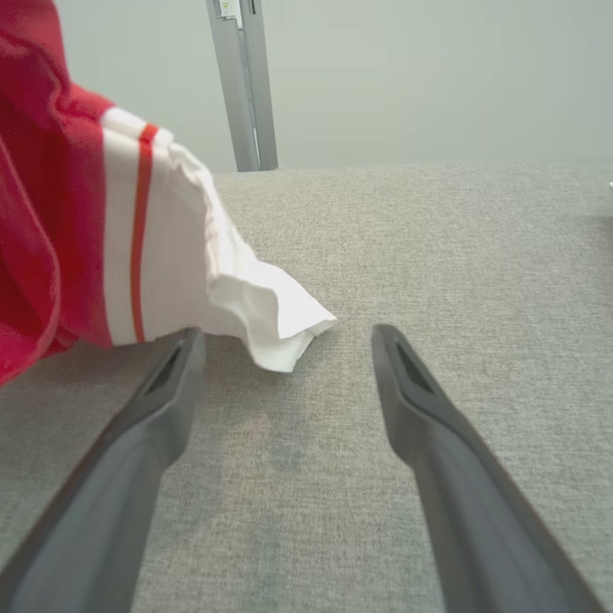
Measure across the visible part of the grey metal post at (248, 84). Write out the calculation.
Physical size ≈ 6.9 cm
Endpoints: (221, 87), (269, 82)
Apparent size = √((269 - 221)² + (87 - 82)²) = 48 px
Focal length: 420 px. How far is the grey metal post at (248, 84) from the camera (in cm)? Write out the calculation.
Depth = focal length × physical size / apparent size = 420 × 6.9 / 48 = 60.4 cm
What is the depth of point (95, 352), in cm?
21.2
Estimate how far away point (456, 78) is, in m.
0.546
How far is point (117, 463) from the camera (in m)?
0.070
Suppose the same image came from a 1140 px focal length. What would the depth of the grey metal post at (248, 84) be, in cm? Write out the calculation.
Depth = focal length × physical size / apparent size = 1140 × 6.9 / 48 = 163.9 cm
